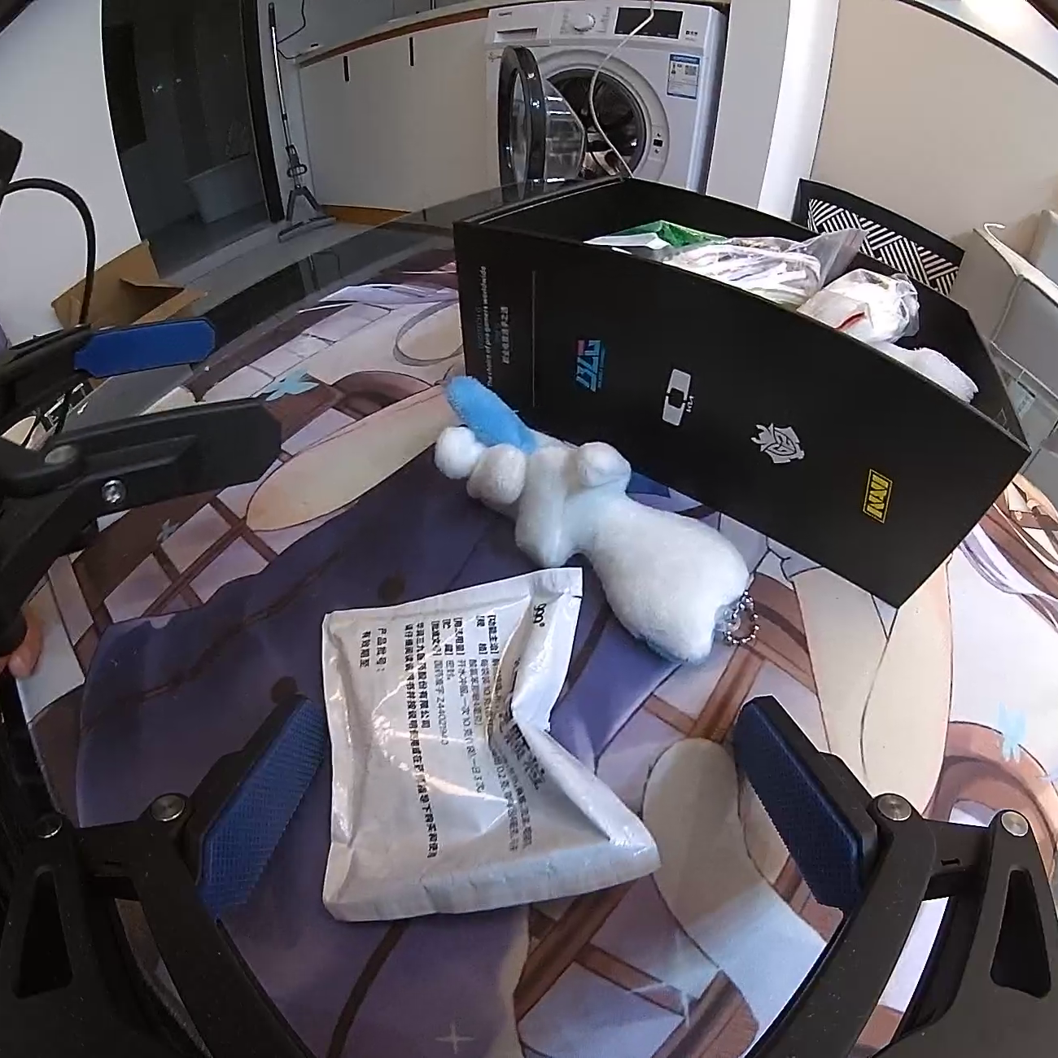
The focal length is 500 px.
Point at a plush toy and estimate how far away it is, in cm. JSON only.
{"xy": [671, 578], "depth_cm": 11.7}
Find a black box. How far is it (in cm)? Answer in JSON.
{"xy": [740, 402], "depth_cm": 12.3}
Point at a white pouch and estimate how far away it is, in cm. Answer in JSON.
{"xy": [459, 806], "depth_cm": 9.7}
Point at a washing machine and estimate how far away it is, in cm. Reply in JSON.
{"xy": [662, 145], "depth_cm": 78.0}
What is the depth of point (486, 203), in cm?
39.4
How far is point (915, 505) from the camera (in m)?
0.107
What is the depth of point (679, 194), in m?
0.174
